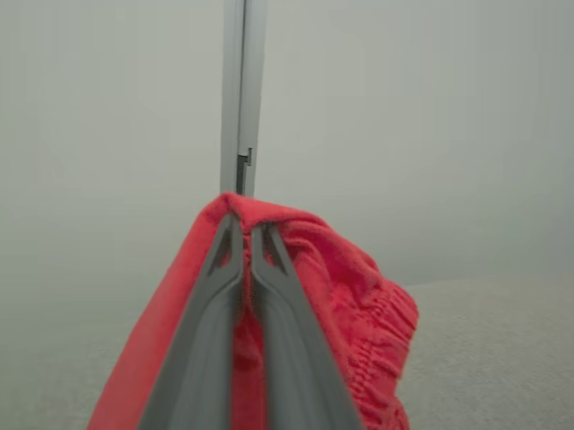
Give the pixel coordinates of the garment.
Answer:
[345,307]

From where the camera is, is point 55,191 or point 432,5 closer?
point 55,191

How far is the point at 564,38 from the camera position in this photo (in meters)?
0.74

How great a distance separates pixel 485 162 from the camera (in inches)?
31.64

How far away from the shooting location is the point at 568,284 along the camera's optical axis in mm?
519

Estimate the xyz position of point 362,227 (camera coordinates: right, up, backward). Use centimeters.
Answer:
(16.7, -2.8, -76.1)

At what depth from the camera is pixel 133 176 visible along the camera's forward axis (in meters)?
0.55

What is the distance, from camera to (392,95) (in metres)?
0.66

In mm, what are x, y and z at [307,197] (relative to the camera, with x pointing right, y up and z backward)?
(41, 35, -686)

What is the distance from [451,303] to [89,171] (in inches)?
22.35

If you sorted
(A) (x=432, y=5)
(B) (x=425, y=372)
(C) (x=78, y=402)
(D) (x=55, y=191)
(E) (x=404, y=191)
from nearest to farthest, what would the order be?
(C) (x=78, y=402), (B) (x=425, y=372), (D) (x=55, y=191), (A) (x=432, y=5), (E) (x=404, y=191)

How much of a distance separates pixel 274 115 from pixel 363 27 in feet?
0.73

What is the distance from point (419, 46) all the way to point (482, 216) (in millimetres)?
460

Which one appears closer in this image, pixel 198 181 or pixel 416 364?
pixel 416 364

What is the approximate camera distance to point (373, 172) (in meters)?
0.71

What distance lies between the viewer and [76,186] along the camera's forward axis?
0.53 meters

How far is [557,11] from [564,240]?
0.63 metres

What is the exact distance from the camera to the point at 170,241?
0.62 meters
